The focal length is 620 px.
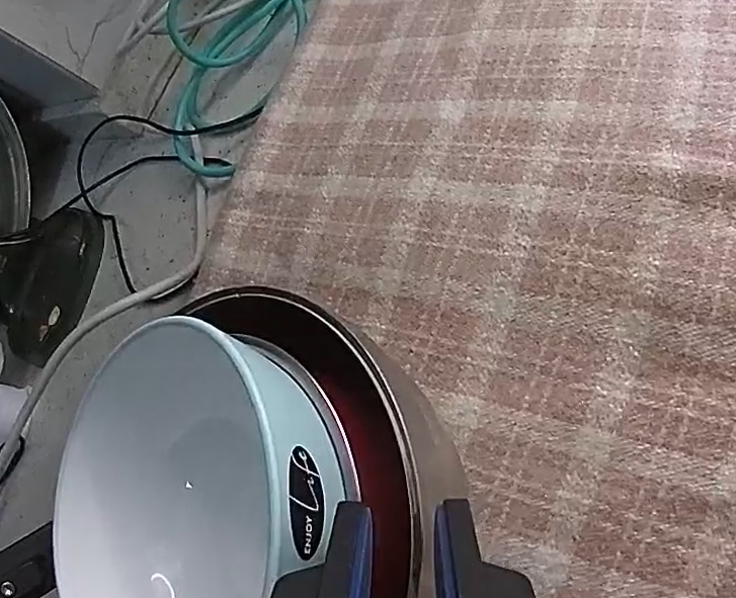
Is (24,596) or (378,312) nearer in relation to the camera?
(24,596)

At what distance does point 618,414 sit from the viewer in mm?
178

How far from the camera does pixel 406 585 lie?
4.75 inches

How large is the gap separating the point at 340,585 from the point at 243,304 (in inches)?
3.96

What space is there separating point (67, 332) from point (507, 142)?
35.5 cm

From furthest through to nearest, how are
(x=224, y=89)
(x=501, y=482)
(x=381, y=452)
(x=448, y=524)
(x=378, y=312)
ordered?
(x=224, y=89), (x=378, y=312), (x=501, y=482), (x=381, y=452), (x=448, y=524)

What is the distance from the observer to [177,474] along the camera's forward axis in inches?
7.04

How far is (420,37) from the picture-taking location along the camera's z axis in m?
0.283

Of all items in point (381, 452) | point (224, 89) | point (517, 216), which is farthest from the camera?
point (224, 89)

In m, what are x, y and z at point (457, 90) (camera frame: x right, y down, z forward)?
(0.037, -0.091, 0.258)

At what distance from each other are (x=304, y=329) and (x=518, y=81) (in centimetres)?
14.8

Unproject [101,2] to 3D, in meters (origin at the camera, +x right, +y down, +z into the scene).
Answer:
(-0.217, -0.245, 0.436)

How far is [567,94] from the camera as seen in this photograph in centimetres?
22.6

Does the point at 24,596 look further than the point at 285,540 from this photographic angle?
Yes

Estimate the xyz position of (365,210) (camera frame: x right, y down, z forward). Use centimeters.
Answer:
(-0.1, -3.7, 26.2)

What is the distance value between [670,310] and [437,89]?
0.143 metres

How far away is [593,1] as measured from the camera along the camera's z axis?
0.235 meters

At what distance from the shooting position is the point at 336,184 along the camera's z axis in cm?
27.6

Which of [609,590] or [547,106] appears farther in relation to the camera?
[547,106]

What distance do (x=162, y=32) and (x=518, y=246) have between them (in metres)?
0.321

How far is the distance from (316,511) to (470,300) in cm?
11.6

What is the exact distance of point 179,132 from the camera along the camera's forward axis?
0.391 meters

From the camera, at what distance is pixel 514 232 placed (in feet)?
0.716
